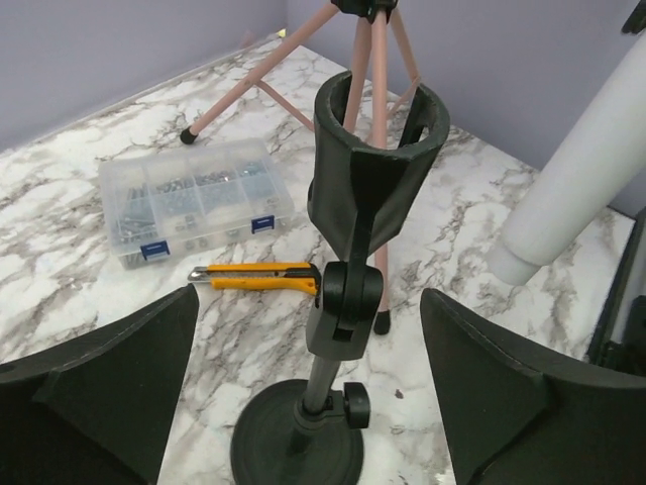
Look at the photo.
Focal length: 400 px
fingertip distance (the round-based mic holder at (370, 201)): 2.1 in
